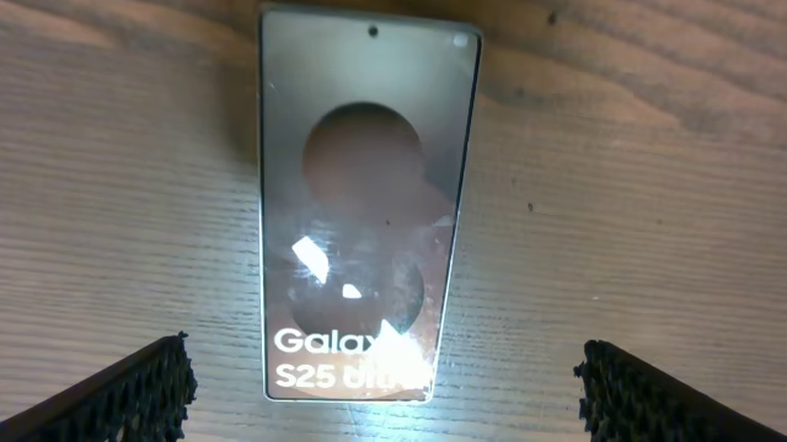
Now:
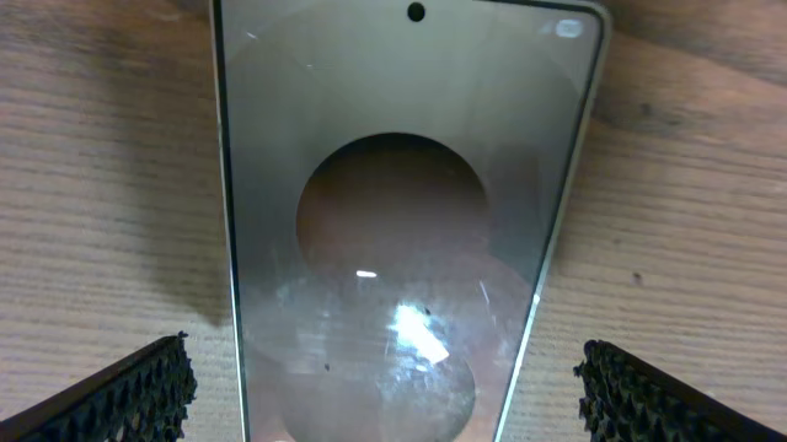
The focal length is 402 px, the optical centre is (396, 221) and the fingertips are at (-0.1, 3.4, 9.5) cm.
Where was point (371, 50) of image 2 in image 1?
[349, 54]
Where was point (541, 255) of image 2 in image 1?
[459, 182]
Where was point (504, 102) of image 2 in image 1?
[427, 85]
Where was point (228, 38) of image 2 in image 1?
[266, 49]
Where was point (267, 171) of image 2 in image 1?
[285, 127]
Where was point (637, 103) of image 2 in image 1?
[515, 88]
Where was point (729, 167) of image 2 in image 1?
[579, 129]
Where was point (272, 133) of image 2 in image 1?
[289, 103]
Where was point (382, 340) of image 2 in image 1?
[358, 244]
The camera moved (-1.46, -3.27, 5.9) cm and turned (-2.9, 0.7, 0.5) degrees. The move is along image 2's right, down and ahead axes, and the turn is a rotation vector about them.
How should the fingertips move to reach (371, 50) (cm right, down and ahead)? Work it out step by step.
In image 1: (349, 54)
Lens distortion: small
Corrected for the turn = (349, 54) rotated by (2.9, -0.7, -0.5) degrees = (341, 30)
Parallax in x = 341 - 371 = -30 px
Pixels from centre = 341 - 396 = -55 px
Depth = (focal length × move right - pixels from centre × move ahead) / parallax = (402 × (-1.46) - (-55) × 5.9) / (-30) = (-586.92 - (-324.5)) / (-30) = -262.42 / (-30) = 8.7 cm
Right of the camera = (x - centre x) × depth / focal length = (371 - 396) × 8.7 / 402 = -0.5 cm
Down from the camera = (y - centre y) × depth / focal length = (50 - 221) × 8.7 / 402 = -3.7 cm
From the fingertips = (right, down, depth) - fingertips = (-0.5, -3.7, 8.7) - (-0.1, 3.4, 9.5) = (-0.4, -7.1, -0.8) cm
If I closed now, would that point be between the fingertips? no
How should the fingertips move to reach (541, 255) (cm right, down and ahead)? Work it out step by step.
In image 1: (459, 182)
Lens distortion: small
Corrected for the turn = (459, 182) rotated by (2.9, -0.7, -0.5) degrees = (454, 161)
Parallax in y = 161 - 255 = -94 px
Pixels from centre = 161 - 221 = -60 px
Depth = (focal length × move down - pixels from centre × move ahead) / parallax = (402 × (-3.27) - (-60) × 5.9) / (-94) = (-1314.54 - (-354)) / (-94) = -960.54 / (-94) = 10.2 cm
Right of the camera = (x - centre x) × depth / focal length = (541 - 396) × 10.2 / 402 = 3.7 cm
Down from the camera = (y - centre y) × depth / focal length = (255 - 221) × 10.2 / 402 = 0.9 cm
From the fingertips = (right, down, depth) - fingertips = (3.7, 0.9, 10.2) - (-0.1, 3.4, 9.5) = (3.8, -2.5, 0.7) cm
If I closed now, would that point be between the fingertips? no
